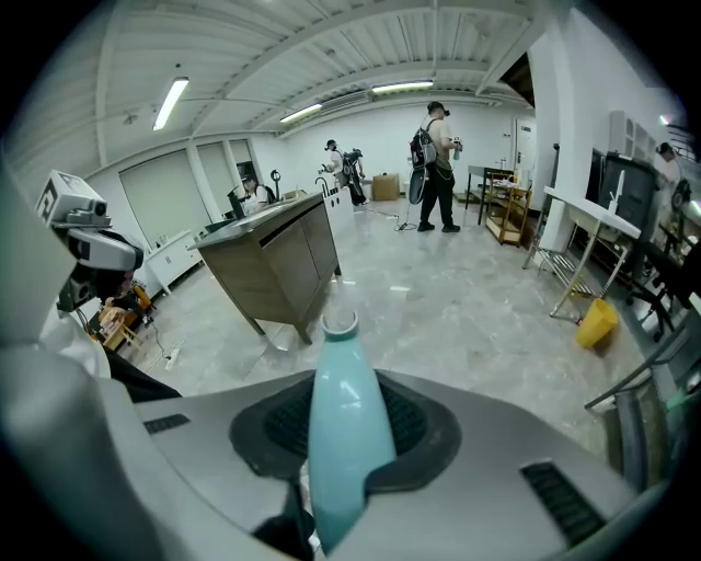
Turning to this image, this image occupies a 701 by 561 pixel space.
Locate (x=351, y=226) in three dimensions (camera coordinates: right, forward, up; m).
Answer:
(0.007, 2.937, 1.130)

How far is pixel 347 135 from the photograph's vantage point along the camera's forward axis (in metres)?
3.651

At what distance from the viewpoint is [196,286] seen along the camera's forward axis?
2.118m

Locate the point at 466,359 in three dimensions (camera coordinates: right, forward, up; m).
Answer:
(0.713, 0.857, -0.446)

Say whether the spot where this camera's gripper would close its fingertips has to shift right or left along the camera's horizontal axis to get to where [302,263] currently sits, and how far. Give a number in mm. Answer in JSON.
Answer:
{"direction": "left", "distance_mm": 277}

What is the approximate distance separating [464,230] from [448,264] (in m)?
1.106

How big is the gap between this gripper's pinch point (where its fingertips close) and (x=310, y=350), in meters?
1.000

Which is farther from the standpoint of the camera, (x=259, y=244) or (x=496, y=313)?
(x=496, y=313)

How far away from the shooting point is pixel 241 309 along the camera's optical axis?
964 mm

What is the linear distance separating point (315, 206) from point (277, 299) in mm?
706

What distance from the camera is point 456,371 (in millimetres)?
819

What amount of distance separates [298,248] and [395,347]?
842mm

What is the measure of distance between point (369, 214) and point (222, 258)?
327.4 centimetres

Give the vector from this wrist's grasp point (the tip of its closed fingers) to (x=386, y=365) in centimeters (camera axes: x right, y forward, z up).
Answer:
(21.2, 79.2, -39.8)

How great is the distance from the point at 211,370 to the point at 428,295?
5.905 ft

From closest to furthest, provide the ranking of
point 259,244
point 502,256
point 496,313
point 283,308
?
point 259,244, point 283,308, point 496,313, point 502,256

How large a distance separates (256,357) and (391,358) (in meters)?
0.894

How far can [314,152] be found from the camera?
421.5 cm

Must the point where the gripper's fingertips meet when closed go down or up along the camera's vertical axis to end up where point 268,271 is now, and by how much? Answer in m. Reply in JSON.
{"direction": "up", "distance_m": 0.126}

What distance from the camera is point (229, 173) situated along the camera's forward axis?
11.599 ft

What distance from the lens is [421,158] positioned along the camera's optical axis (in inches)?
67.00

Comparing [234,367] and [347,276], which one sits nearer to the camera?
[234,367]

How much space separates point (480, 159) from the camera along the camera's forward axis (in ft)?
9.355

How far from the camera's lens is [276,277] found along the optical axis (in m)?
0.731

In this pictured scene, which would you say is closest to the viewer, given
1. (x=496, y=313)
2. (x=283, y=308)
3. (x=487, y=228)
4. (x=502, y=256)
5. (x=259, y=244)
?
(x=259, y=244)

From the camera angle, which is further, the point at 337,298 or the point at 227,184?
the point at 227,184

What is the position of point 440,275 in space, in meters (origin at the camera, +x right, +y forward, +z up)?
(0.867, 1.477, 0.116)
